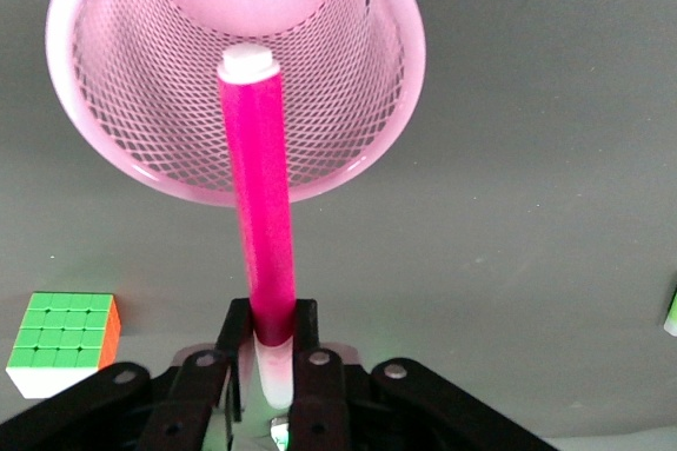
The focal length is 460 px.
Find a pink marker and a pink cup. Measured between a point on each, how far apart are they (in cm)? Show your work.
Pink marker: pixel (258, 191), depth ≈ 11.3 cm
Pink cup: pixel (135, 144), depth ≈ 13.1 cm
Offset in the image plane ≈ 3.9 cm
Depth offset = 13.1 − 11.3 = 1.8 cm
Distance = √(offset in the image plane² + depth offset²) = √(3.9² + 1.8²) = 4.3 cm
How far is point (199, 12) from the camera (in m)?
0.19
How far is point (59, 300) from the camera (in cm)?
34.9
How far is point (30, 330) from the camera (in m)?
0.33
